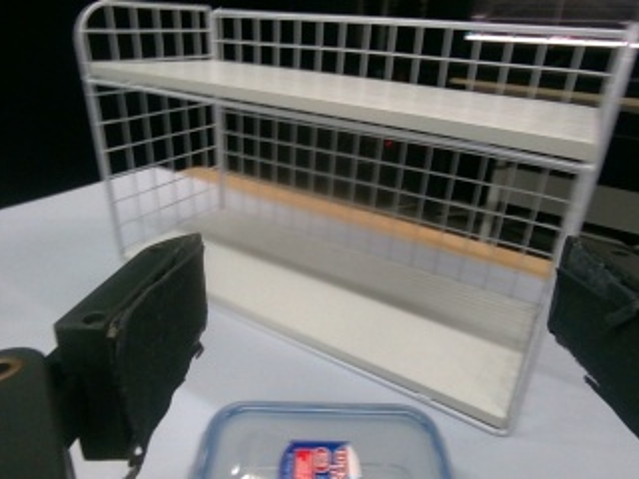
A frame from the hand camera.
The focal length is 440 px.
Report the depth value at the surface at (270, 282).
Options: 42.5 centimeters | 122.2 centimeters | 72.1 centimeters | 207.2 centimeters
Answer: 42.5 centimeters
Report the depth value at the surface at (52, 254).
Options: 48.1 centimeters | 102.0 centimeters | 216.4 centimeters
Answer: 48.1 centimeters
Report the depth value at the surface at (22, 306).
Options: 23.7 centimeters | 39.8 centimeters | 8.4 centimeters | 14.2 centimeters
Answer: 39.8 centimeters
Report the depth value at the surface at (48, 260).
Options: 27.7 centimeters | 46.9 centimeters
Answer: 46.9 centimeters
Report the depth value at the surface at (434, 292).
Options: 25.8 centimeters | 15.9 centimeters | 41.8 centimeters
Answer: 41.8 centimeters
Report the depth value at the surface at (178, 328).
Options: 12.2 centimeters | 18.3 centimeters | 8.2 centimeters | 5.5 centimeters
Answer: 8.2 centimeters
